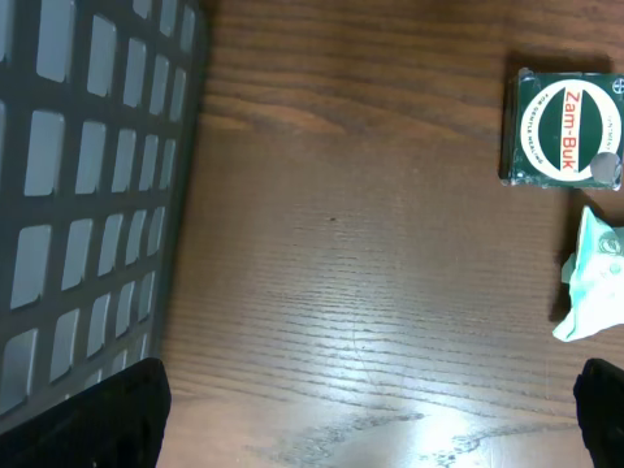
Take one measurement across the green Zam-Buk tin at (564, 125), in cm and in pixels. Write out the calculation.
Physical size: about 6.2 cm
Endpoints: (561, 186), (568, 73)
Size in pixels = sqrt((568 - 561)^2 + (186 - 73)^2) = 113 px
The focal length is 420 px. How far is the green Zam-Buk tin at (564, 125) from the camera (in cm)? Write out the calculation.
Depth = focal length * physical size / size in pixels = 420 * 6.2 / 113 = 23.0 cm
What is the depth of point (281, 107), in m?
0.27
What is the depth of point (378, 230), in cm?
27.0
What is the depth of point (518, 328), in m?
0.27
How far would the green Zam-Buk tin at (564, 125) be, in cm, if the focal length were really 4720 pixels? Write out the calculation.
Depth = focal length * physical size / size in pixels = 4720 * 6.2 / 113 = 259.0 cm
